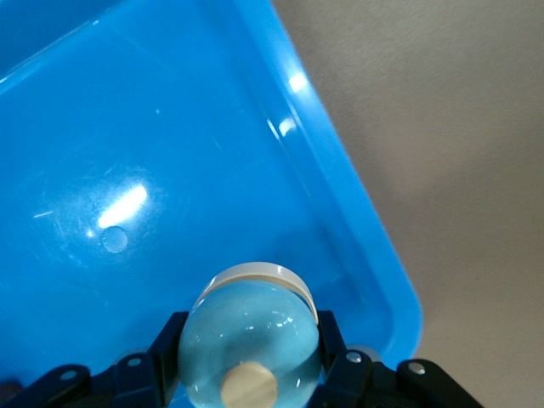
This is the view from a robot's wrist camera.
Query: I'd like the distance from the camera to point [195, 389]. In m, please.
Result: 0.122
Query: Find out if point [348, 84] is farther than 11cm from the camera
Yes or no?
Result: yes
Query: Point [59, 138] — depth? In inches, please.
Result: 7.3
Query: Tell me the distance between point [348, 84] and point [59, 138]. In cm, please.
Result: 16.7
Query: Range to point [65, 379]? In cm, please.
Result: 10.1
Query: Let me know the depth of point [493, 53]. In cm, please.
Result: 17.5
